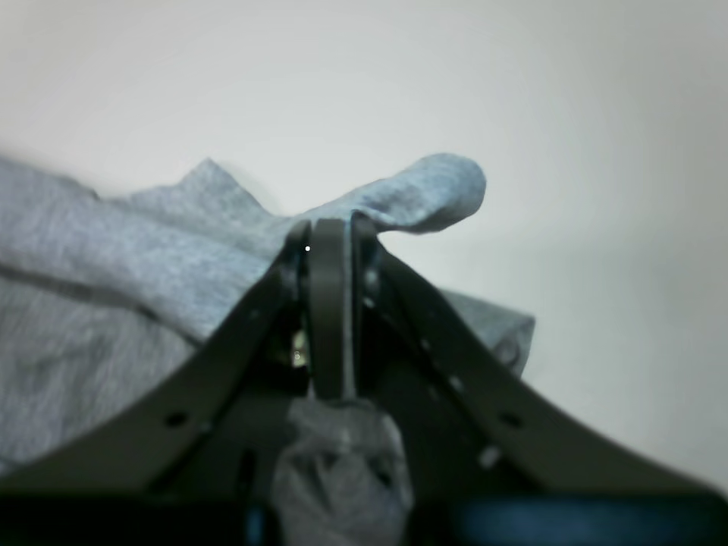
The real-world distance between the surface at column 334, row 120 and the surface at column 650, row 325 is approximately 0.20 meters.
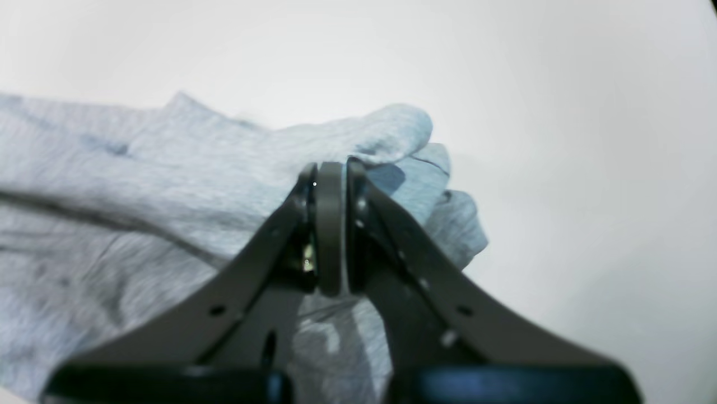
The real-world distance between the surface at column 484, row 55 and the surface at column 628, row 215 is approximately 0.17 meters.
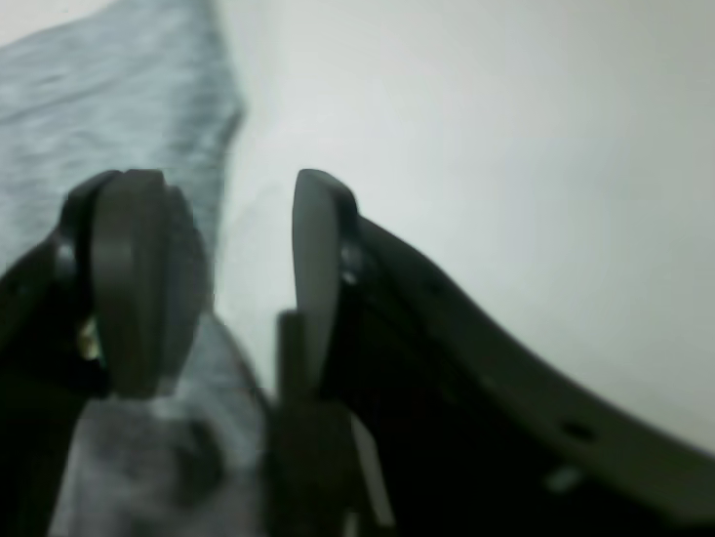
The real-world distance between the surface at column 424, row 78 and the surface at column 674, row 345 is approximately 0.07 meters.
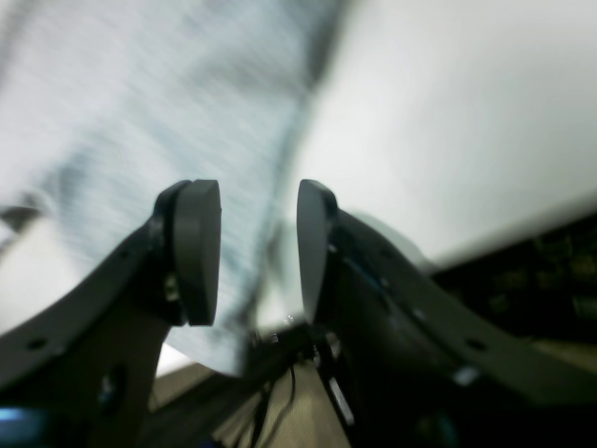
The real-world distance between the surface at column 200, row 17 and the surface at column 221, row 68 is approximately 0.03 meters.
